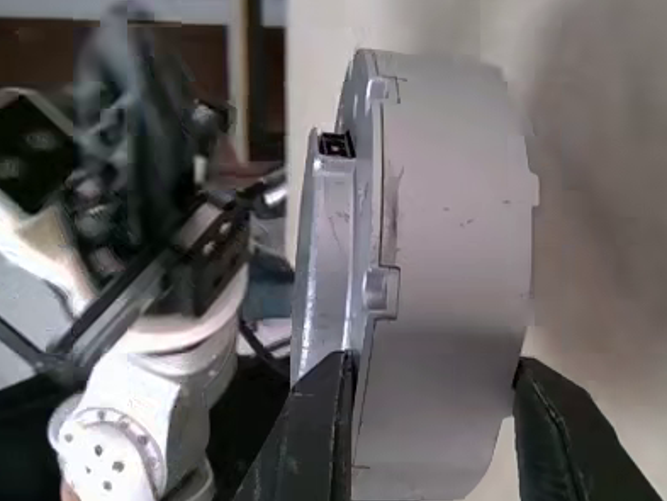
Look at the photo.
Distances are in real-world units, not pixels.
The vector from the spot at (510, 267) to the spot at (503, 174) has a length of 14 mm.
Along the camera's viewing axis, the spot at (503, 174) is 96 mm out.
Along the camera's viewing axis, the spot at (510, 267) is 92 mm out.
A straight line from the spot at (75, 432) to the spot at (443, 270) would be 231 mm long.
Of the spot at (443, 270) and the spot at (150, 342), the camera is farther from the spot at (150, 342).
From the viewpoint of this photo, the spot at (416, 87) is 107 mm away.
